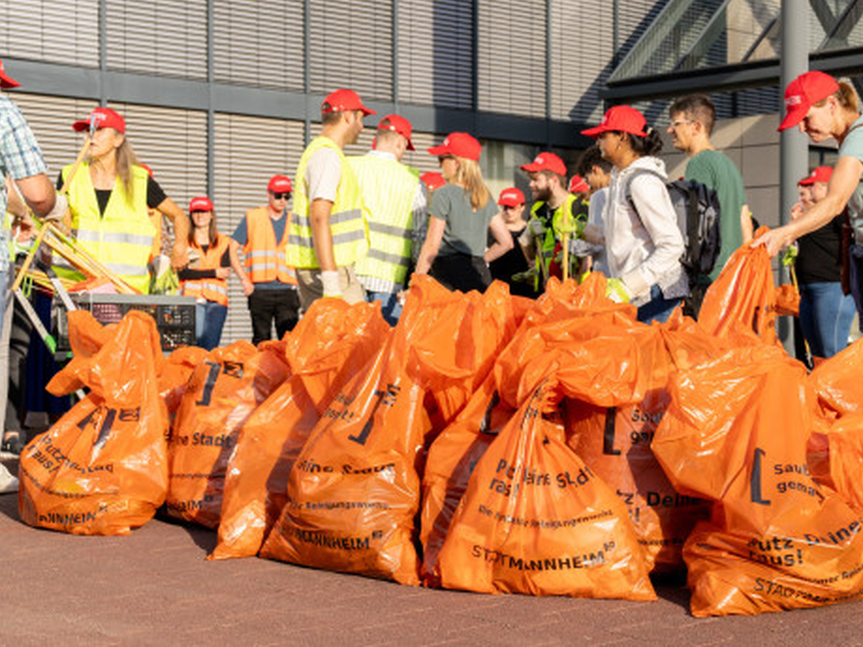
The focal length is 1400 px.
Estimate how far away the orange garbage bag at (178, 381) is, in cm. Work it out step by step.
Edges: (207, 351), (169, 422)
True span ~ 34.3 cm
Apparent span = sqrt((207 - 169)**2 + (422 - 351)**2) = 81 px
Distance = focal length * true span / apparent span = 1400 * 34.3 / 81 = 592.8 cm
